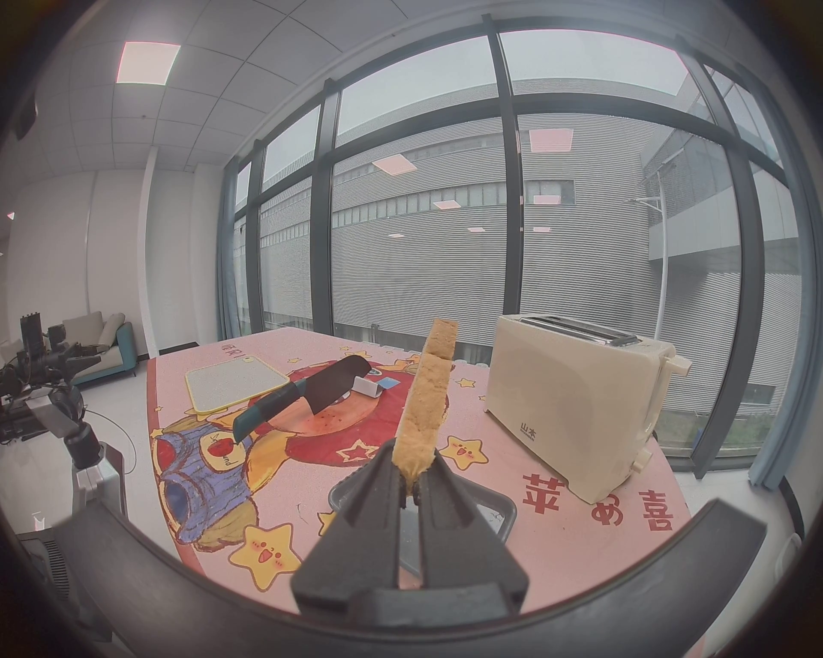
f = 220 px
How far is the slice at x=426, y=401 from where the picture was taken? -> 83 millimetres
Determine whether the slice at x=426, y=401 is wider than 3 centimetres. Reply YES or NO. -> NO
